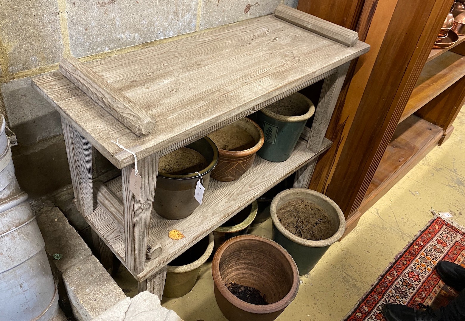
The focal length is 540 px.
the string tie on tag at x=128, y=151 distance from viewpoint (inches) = 51.7
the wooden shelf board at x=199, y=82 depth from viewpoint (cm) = 154.8
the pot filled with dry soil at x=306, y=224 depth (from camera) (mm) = 2227
